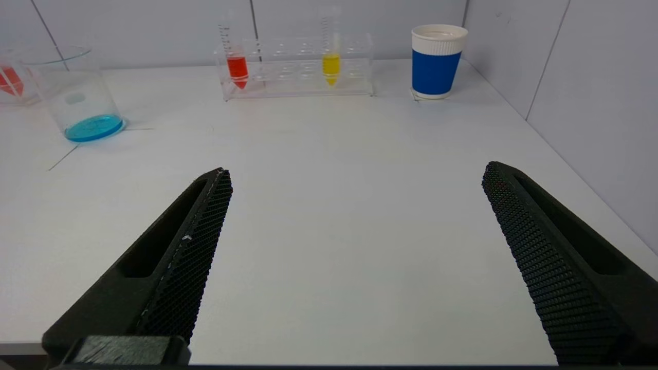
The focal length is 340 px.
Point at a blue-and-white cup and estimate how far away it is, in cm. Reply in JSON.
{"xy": [437, 39], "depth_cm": 44.6}
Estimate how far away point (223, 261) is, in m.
0.277
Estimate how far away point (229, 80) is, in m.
0.526
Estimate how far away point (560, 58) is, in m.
0.372
